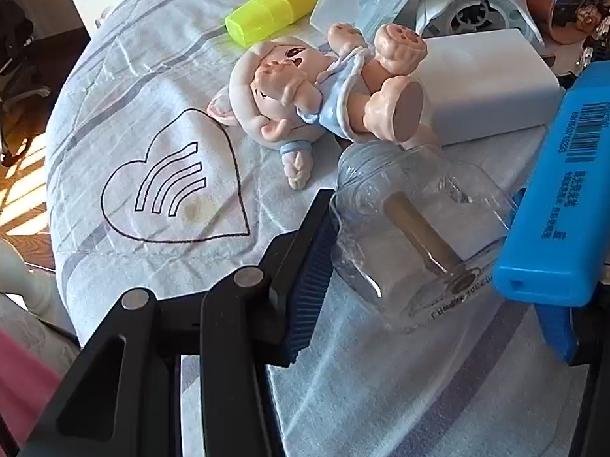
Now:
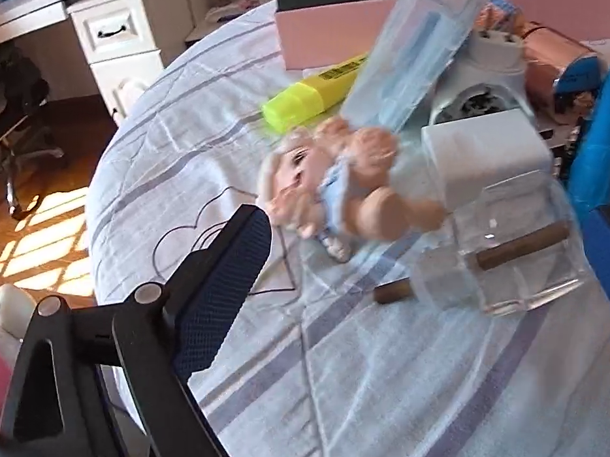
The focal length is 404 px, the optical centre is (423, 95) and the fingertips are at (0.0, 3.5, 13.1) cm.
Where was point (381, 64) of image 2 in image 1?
out of view
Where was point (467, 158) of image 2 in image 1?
[460, 83]
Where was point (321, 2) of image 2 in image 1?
out of view
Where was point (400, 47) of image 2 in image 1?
out of view
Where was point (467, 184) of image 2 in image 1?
[459, 113]
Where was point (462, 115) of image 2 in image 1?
[451, 30]
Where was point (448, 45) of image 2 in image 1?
out of view
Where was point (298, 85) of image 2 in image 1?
out of view
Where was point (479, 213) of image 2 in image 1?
[467, 152]
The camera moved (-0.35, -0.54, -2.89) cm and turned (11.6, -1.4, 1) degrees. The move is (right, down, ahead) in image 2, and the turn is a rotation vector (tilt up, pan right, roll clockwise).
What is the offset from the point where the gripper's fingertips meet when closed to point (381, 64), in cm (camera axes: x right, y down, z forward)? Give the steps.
In image 1: out of view, so can't triangulate
Estimated depth ≈ 18.6 cm
Right of the camera = (x - centre x) · depth / focal length = (381 - 423) · 18.6 / 404 = -1.9 cm
Down from the camera = (y - centre y) · depth / focal length = (64 - 95) · 18.6 / 404 = -1.4 cm
Offset = (right, down, depth) - fingertips = (-1.9, -1.4, 18.6) - (0.0, 3.5, 13.1) = (-1.9, -4.9, 5.5) cm
Would the fingertips close on that exact spot? no
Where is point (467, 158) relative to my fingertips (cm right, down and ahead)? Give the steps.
In image 1: (460, 83)
Lens distortion: small
Corrected for the turn = (460, 83) rotated by (-11.6, 1.4, -1) degrees = (471, 165)
Shift in y = 165 - 158 = 7 px, too small to triangulate
Estimated depth ≈ 16.8 cm
Right of the camera = (x - centre x) · depth / focal length = (467 - 423) · 16.8 / 404 = 1.8 cm
Down from the camera = (y - centre y) · depth / focal length = (158 - 95) · 16.8 / 404 = 2.6 cm
Offset = (right, down, depth) - fingertips = (1.8, 2.6, 16.8) - (0.0, 3.5, 13.1) = (1.8, -0.9, 3.7) cm
Would the fingertips close on that exact spot? no
